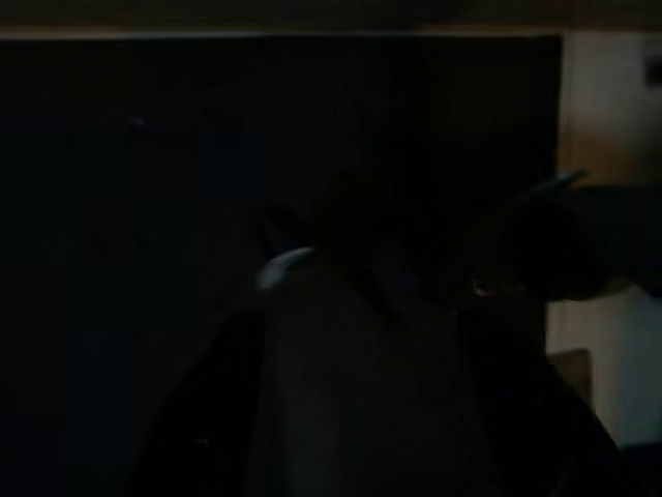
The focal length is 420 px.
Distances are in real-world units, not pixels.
What's the spatial distance between the point at (266, 202) and the point at (314, 224)?
Approx. 3.0 inches

how far away is the point at (120, 242) from the camera in this shot
Approx. 23.6 inches

Between the point at (120, 242) and the point at (247, 118), what's the distance?
Approx. 10.0 inches

